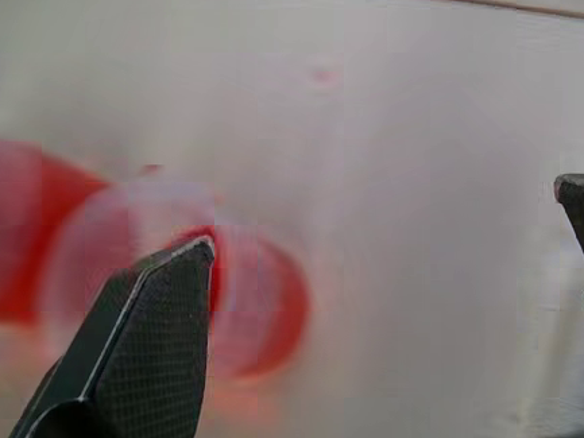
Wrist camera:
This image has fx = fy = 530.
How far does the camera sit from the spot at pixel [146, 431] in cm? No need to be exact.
around 7 cm

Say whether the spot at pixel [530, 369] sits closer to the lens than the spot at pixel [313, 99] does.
yes

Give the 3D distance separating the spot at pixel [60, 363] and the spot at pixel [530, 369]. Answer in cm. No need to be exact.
around 16 cm

